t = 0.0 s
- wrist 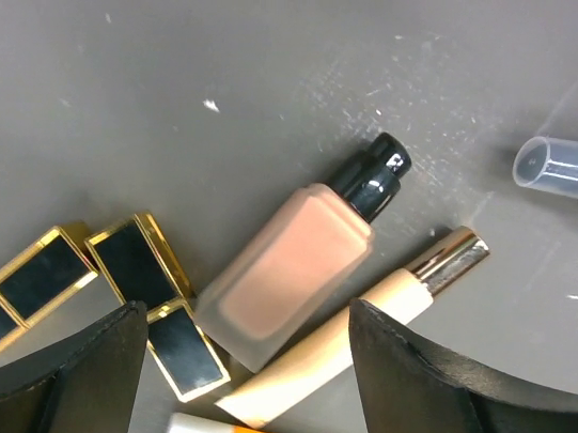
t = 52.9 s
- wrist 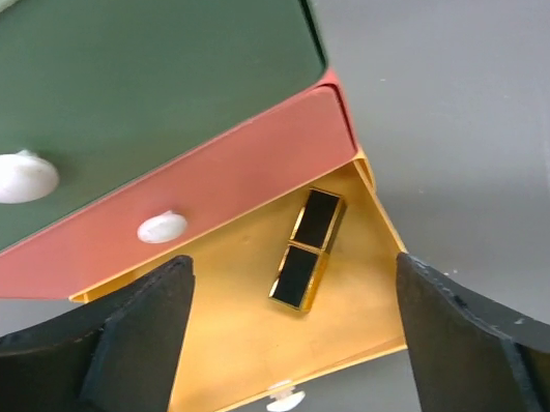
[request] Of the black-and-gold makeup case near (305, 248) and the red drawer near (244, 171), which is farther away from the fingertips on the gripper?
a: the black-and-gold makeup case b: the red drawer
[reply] a
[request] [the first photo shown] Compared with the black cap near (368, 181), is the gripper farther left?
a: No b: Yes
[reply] b
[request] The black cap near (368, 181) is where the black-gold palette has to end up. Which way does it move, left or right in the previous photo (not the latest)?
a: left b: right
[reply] b
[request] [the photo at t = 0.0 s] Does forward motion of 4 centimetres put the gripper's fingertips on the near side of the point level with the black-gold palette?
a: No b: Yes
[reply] a
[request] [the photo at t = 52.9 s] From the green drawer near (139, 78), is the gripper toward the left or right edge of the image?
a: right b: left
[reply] a
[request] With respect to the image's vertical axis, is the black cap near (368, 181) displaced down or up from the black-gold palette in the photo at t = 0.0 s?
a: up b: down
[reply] a
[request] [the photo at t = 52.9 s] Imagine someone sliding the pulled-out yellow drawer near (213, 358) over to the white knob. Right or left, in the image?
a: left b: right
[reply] a
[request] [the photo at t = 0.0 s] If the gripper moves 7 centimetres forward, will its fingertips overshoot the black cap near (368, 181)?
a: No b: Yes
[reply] b
